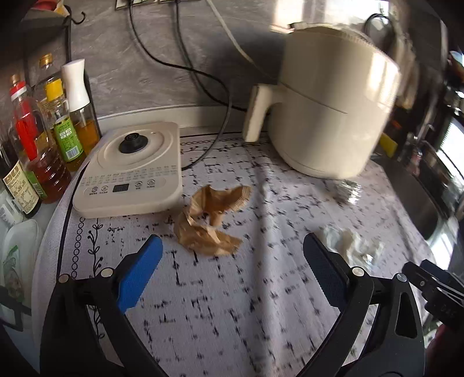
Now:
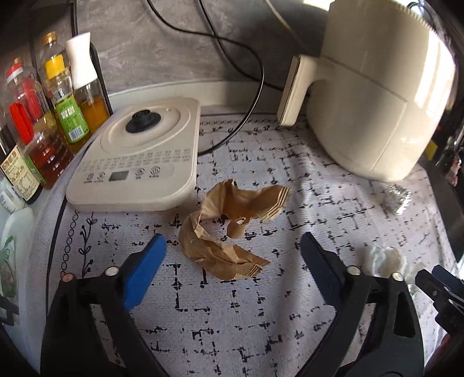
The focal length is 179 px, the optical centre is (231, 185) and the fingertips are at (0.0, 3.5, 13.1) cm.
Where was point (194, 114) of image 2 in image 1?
[175, 136]
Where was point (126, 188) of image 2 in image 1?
[127, 196]
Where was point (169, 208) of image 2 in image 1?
[163, 209]
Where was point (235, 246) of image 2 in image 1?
[217, 230]
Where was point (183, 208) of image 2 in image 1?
[174, 210]
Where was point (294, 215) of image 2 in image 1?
[258, 209]
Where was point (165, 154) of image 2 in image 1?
[157, 169]
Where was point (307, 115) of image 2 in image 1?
[268, 131]
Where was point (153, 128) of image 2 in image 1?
[143, 149]
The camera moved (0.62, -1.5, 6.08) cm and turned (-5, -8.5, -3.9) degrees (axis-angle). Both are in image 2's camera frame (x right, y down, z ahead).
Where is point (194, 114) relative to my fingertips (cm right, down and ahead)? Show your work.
Match in image 1: (175, 136)
Lens distortion: too large to triangulate
Depth by eye ≈ 24.7 cm
Right of the camera ≈ -5.5 cm
Down from the camera ≈ -10.6 cm
Offset = (right, down, depth) - fingertips = (-5.5, -10.6, 24.7) - (0.0, 3.5, 13.1) = (-5.5, -14.1, 11.6) cm
Between the fingers? no
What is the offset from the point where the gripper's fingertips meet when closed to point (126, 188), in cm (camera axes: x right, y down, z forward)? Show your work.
Match in image 1: (127, 196)
Lens distortion: large, but it has little effect on this depth
Without the rotation = (127, 196) rotated by (5, 8.5, 3.9) degrees = (160, 174)
Parallax in x = 160 - 126 = 34 px
Pixels from centre = 160 - 231 = -71 px
Depth = (focal length · move right - pixels from centre · move ahead) / parallax = (179 · 0.62 - (-71) · 6.08) / 34 = (110.98 - (-431.68)) / 34 = 542.66 / 34 = 16.0 cm
Right of the camera ≈ -10.8 cm
Down from the camera ≈ 0.2 cm
Offset = (right, down, depth) - fingertips = (-10.8, 0.2, 16.0) - (0.0, 3.5, 13.1) = (-10.8, -3.3, 2.9) cm
Between the fingers? no
